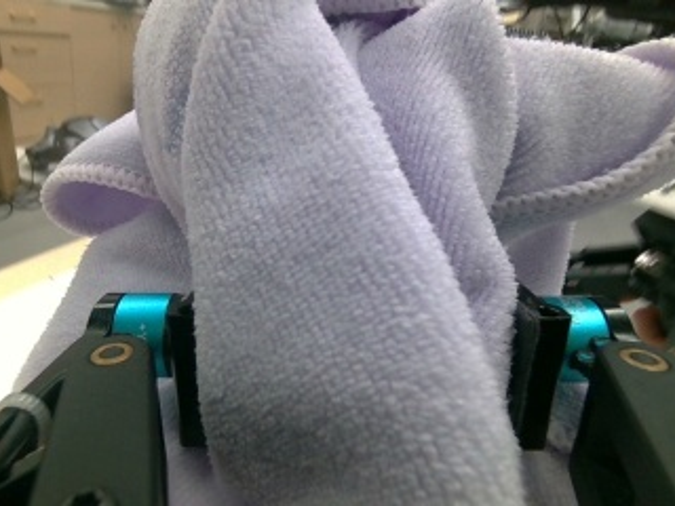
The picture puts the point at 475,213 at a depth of 0.07 m.
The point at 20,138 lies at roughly 2.31 m from the camera.
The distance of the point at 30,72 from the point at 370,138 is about 2.94 m.
